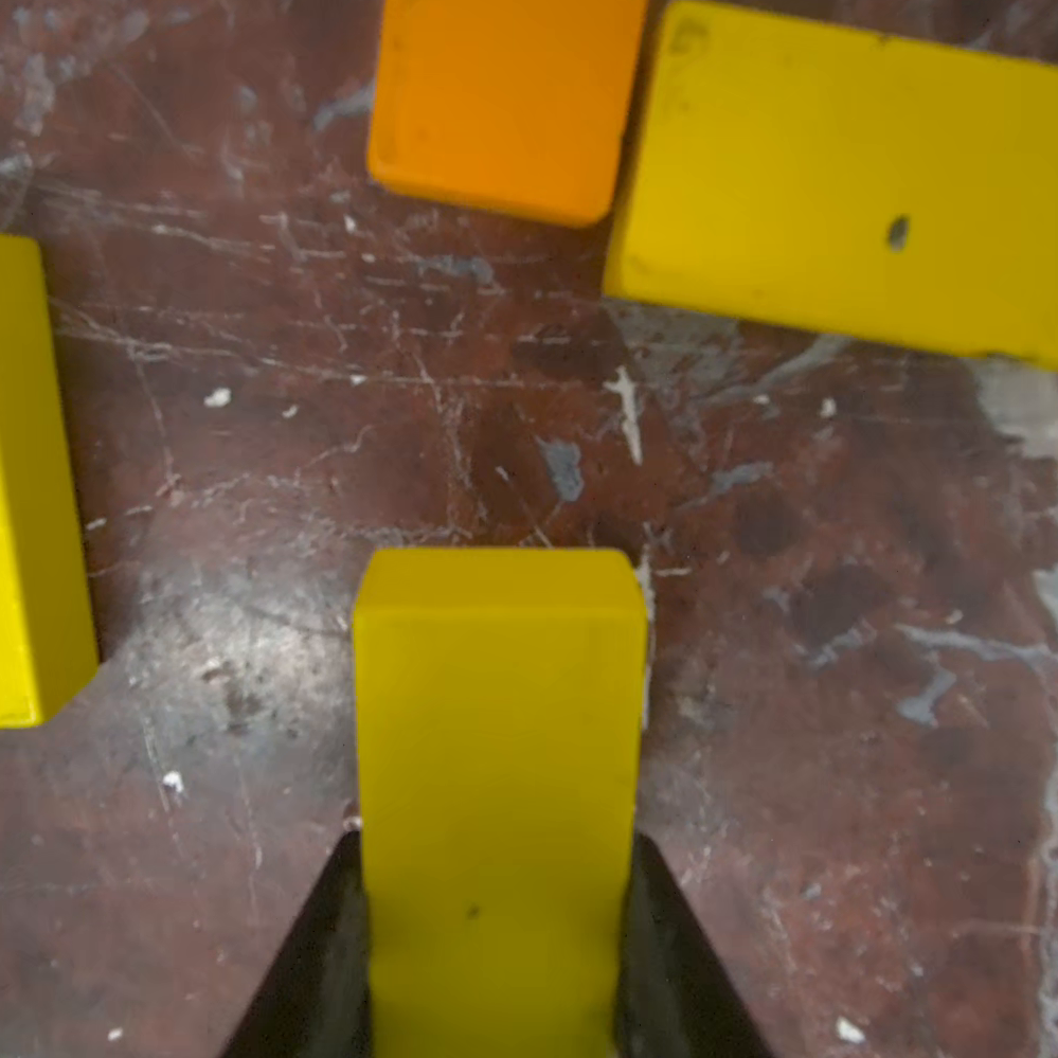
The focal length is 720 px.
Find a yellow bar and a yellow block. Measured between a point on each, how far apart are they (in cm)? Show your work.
Yellow bar: pixel (502, 642), depth ~ 7.4 cm
Yellow block: pixel (876, 187), depth ~ 8.0 cm
Offset in the image plane ~ 6.2 cm
Depth offset = 8.0 - 7.4 = 0.6 cm
Total distance = sqrt(offset in the image plane**2 + depth offset**2) = sqrt(6.2**2 + 0.6**2) = 6.2 cm
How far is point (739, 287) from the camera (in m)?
0.082
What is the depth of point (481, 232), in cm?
9.6
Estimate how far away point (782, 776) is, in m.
0.111
